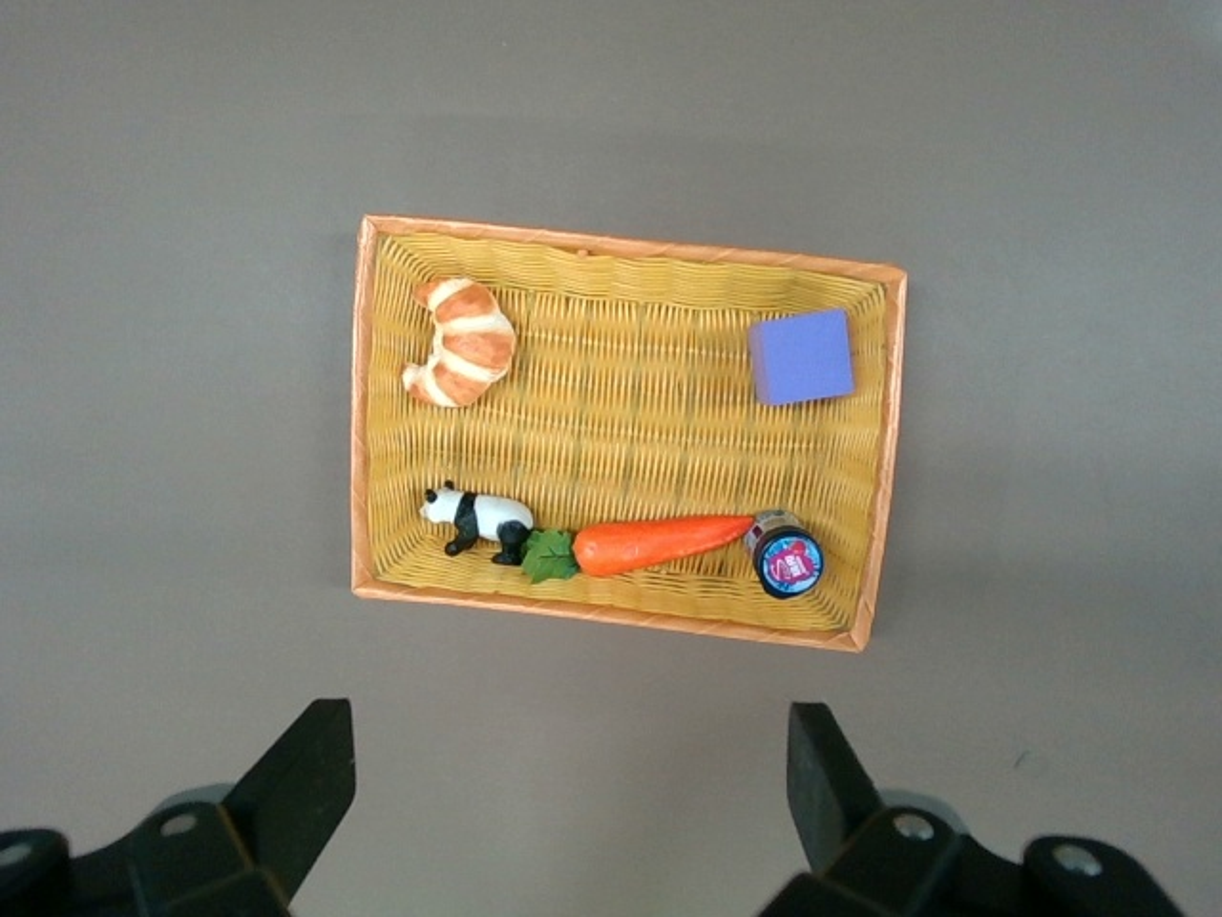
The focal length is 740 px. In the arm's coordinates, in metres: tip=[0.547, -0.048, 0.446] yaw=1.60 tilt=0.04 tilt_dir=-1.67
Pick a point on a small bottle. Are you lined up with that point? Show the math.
Small bottle: pixel (787, 558)
Where the gripper would land: (627, 497)
Gap right in the image ≈ 0.114 m
Gap up in the image ≈ -0.034 m
Image right, in the arm's axes = (cos(yaw), sin(yaw)) = (cos(1.60), sin(1.60)) = (-0.029, 1.000)
Image up, in the arm's axes = (-sin(yaw), cos(yaw)) = (-1.000, -0.029)
Move = gap right × image right + gap up × image up = 0.114 × (-0.029, 1.000) + (-0.034) × (-1.000, -0.029) = (0.031, 0.115) m
Goal = tip + move = (0.547, -0.048) + (0.031, 0.115) = (0.578, 0.067) m
Length of the move = √(0.031² + 0.115²) = 0.119 m
Lined up (within 0.02 m)? 0.119 ≥ 0.02, so no
